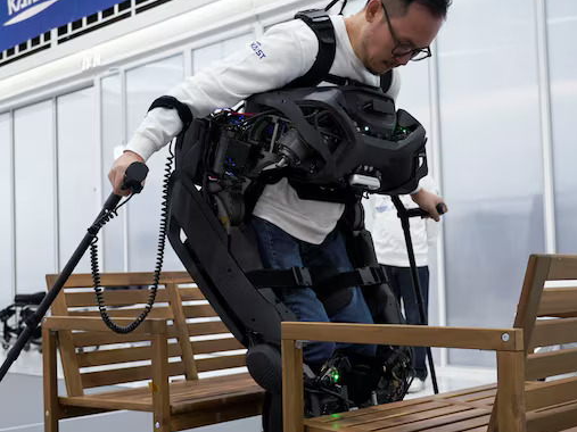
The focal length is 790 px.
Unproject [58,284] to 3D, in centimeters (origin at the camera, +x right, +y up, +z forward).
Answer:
(-65, -20, 222)

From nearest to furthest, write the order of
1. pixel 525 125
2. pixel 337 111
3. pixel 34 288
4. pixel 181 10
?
pixel 337 111 < pixel 525 125 < pixel 181 10 < pixel 34 288

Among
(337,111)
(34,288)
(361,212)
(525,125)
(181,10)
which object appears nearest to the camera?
(337,111)

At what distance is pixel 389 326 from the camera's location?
1.50m

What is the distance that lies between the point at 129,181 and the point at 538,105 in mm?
4108

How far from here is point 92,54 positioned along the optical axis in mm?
8838

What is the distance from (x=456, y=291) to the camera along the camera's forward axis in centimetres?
570

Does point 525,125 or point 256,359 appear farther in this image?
point 525,125

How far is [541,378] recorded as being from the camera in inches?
55.2

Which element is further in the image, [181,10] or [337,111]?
[181,10]

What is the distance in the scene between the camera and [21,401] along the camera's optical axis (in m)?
4.67

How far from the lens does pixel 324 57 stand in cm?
192

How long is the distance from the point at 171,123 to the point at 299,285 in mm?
501

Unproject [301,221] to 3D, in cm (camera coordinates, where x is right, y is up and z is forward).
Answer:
(3, -1, 196)

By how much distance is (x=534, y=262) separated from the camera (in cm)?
126

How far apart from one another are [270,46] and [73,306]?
1111 mm

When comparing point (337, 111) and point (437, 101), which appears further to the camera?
point (437, 101)

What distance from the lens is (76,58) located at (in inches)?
358

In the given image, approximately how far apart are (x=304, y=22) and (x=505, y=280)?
12.8 ft

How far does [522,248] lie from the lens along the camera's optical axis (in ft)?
17.7

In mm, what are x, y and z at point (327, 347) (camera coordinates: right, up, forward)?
(92, -312, 1872)

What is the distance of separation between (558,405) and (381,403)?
623mm

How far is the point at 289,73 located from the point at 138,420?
260 cm
